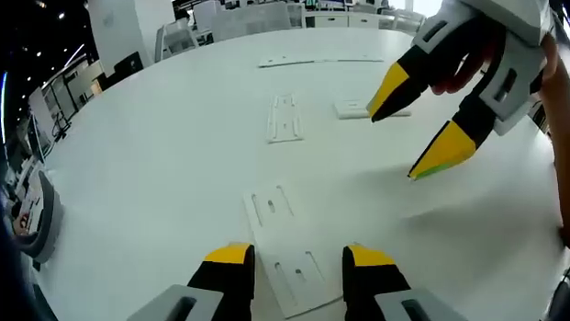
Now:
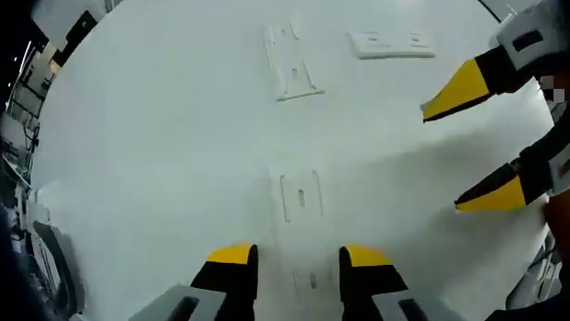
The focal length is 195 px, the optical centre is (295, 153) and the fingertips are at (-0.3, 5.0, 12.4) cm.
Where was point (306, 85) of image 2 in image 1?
[291, 134]
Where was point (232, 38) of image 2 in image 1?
[247, 101]
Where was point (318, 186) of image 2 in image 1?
[284, 197]
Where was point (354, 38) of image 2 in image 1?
[338, 104]
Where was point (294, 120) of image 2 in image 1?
[276, 156]
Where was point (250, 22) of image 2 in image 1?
[262, 93]
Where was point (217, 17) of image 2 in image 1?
[240, 86]
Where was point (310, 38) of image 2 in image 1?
[304, 105]
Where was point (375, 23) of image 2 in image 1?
[360, 94]
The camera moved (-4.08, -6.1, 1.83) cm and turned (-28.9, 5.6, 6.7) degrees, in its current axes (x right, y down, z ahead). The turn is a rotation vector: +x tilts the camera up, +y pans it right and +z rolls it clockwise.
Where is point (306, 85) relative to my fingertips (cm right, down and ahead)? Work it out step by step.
Same point in image 1: (291, 134)
Lens distortion: small
Corrected for the turn = (291, 134) rotated by (28.9, -5.6, -6.7) degrees = (259, 21)
Disparity in y = 21 - 85 = -64 px
Pixels from centre = 21 - 153 = -132 px
Depth = (focal length * move down - pixels from centre * move ahead) / disparity = (195 * (-6.1) - (-132) * 1.83) / (-64) = (-1189.5 - (-241.56)) / (-64) = -947.94 / (-64) = 14.8 cm
Right of the camera: about 0.9 cm
Down from the camera: about -5.5 cm
Offset = (right, down, depth) - fingertips = (0.9, -5.5, 14.8) - (-0.3, 5.0, 12.4) = (1.2, -10.5, 2.4) cm
Between the fingers? no
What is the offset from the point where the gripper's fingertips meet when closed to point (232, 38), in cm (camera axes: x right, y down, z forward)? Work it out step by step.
Same point in image 1: (247, 101)
Lens distortion: too large to triangulate
Depth: about 18.0 cm
Right of the camera: about -6.9 cm
Down from the camera: about -12.8 cm
Offset = (right, down, depth) - fingertips = (-6.9, -12.8, 18.0) - (-0.3, 5.0, 12.4) = (-6.6, -17.8, 5.6) cm
Between the fingers? no
